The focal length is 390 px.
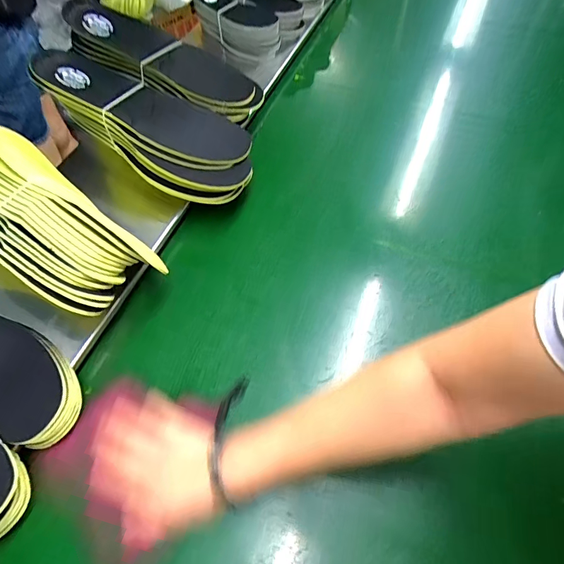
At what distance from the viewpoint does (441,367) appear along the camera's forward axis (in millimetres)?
297

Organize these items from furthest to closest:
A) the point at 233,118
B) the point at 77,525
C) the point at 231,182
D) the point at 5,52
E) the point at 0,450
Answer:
1. the point at 5,52
2. the point at 233,118
3. the point at 231,182
4. the point at 77,525
5. the point at 0,450

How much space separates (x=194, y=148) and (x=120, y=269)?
0.24m

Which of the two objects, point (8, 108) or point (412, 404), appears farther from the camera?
point (8, 108)

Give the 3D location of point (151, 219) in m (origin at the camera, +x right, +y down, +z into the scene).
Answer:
(-0.209, -0.100, 0.628)

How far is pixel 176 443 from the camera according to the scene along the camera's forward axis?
0.41 metres

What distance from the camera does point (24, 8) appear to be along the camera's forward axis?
2.667 ft

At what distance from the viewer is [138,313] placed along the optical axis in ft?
1.67

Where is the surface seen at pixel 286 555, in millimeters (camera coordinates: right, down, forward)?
(5, 262, 376)

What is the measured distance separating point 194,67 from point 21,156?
0.916 ft

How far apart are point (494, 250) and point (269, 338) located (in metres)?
0.34

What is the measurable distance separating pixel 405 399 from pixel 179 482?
0.769 feet

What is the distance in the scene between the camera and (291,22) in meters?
0.72

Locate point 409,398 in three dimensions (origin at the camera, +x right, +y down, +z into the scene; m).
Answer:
(0.101, 0.092, 0.311)

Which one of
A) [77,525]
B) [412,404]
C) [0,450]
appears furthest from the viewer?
[77,525]

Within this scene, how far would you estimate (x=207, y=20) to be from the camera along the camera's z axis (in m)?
0.75

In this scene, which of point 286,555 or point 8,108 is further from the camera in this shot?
point 8,108

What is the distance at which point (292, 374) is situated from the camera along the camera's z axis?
46.6 cm

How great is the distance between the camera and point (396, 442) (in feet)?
1.05

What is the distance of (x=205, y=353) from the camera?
1.601ft

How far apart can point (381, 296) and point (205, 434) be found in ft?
0.90

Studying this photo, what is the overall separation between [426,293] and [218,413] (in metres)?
0.31
